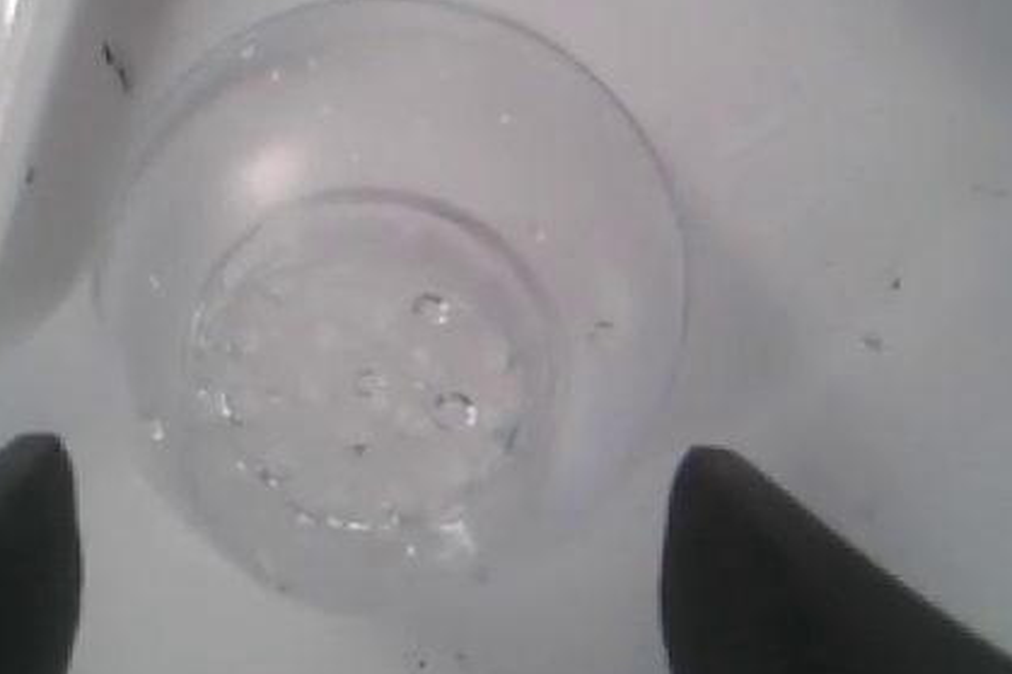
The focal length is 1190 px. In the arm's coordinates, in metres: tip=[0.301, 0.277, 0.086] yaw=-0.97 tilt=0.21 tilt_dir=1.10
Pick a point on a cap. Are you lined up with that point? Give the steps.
Cap: at (397, 300)
Spot straight below the gripper: (404, 394)
Offset right in the image ≈ -0.001 m
Offset up in the image ≈ 0.016 m
Image right, in the arm's axes = (cos(yaw), sin(yaw)) = (cos(-0.97), sin(-0.97)) = (0.565, -0.825)
Image up, in the arm's axes = (-sin(yaw), cos(yaw)) = (0.825, 0.565)
Move = offset right × image right + offset up × image up = -0.001 × (0.565, -0.825) + 0.016 × (0.825, 0.565) = (0.013, 0.010) m
Goal = tip + move = (0.301, 0.277) + (0.013, 0.010) = (0.314, 0.287) m
Length of the move = √(0.013² + 0.010²) = 0.016 m
Lined up (within 0.02 m)? 0.016 < 0.02, so yes
